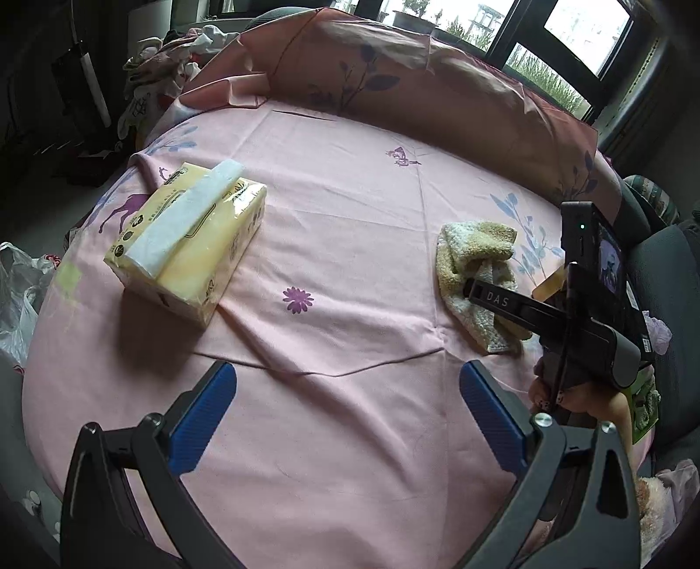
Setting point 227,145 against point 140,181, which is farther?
point 227,145

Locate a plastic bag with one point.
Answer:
(18, 298)

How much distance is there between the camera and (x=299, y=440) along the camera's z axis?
15.8 cm

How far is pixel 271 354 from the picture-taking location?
0.18 m

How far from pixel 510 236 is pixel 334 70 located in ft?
1.40

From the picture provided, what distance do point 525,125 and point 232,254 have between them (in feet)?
2.03

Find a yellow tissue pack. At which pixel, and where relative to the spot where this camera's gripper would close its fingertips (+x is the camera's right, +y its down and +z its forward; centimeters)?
[188, 237], offset (-10.8, -6.8, 2.3)

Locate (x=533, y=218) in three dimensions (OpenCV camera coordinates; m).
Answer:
(0.343, -0.128, 0.406)

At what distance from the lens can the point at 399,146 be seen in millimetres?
389

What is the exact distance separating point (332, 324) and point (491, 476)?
0.643ft

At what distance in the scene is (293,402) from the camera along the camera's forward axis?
17.1 centimetres

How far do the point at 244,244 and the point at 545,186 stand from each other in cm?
64.7

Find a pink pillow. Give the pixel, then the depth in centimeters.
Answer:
(416,83), 38.9 centimeters

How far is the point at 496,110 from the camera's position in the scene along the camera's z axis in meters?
0.41

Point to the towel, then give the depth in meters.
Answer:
[477, 258], 0.237 meters

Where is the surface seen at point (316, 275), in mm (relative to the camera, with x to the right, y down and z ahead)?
(-30, -10, 231)

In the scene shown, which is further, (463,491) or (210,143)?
(210,143)

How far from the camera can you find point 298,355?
0.609ft

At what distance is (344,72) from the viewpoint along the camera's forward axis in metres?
0.39

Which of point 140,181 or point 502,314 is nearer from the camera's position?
point 502,314

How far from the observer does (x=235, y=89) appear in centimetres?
32.8
